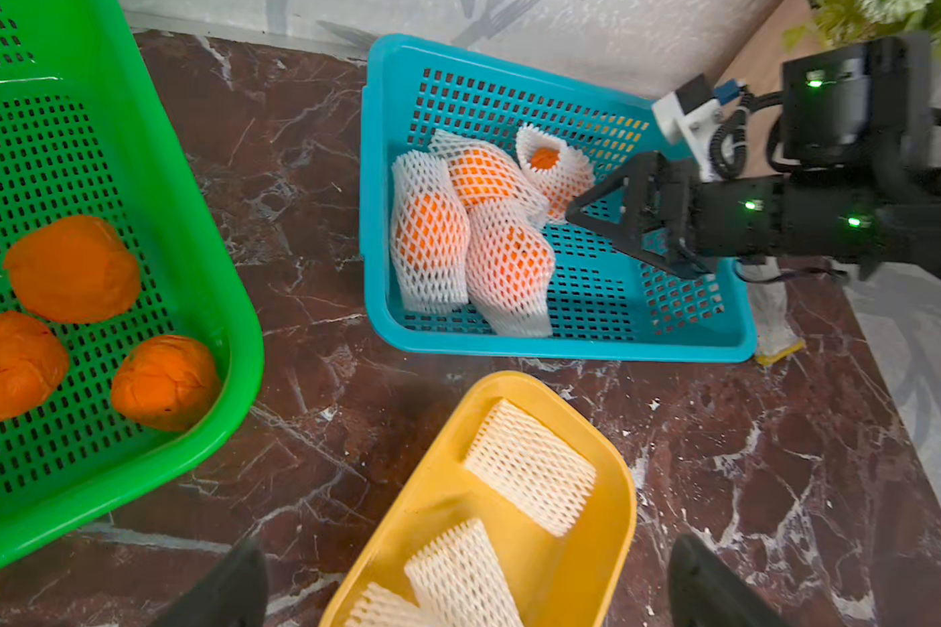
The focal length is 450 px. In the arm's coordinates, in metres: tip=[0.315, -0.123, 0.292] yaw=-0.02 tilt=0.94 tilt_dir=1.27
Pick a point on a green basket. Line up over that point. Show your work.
Green basket: at (213, 295)
Where the gripper would land: (331, 534)
Gap right in the picture ≈ -0.095 m
Gap up in the picture ≈ 0.128 m
Picture right, in the arm's axes = (cos(yaw), sin(yaw)) = (cos(-0.02), sin(-0.02)) = (1.000, -0.020)
Picture up, in the arm's axes = (-sin(yaw), cos(yaw)) = (0.020, 1.000)
Move = gap right * picture right + gap up * picture up = -0.095 * (1.000, -0.020) + 0.128 * (0.020, 1.000) = (-0.092, 0.130) m
Goal = tip + move = (0.315, -0.123) + (-0.092, 0.130) = (0.223, 0.007) m
Distance to move = sqrt((-0.092)^2 + 0.130^2) = 0.159 m
Lined up to begin with (within 0.02 m)? 0.159 >= 0.02, so no
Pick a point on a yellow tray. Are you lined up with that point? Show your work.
Yellow tray: at (615, 518)
Where the gripper would land: (331, 534)
Gap right in the picture ≈ 0.212 m
Gap up in the picture ≈ 0.009 m
Picture right, in the arm's axes = (cos(yaw), sin(yaw)) = (cos(-0.02), sin(-0.02)) = (1.000, -0.020)
Picture up, in the arm's axes = (-sin(yaw), cos(yaw)) = (0.020, 1.000)
Move = gap right * picture right + gap up * picture up = 0.212 * (1.000, -0.020) + 0.009 * (0.020, 1.000) = (0.212, 0.005) m
Goal = tip + move = (0.315, -0.123) + (0.212, 0.005) = (0.527, -0.118) m
Distance to move = sqrt(0.212^2 + 0.005^2) = 0.212 m
Lined up (within 0.02 m)? 0.212 >= 0.02, so no
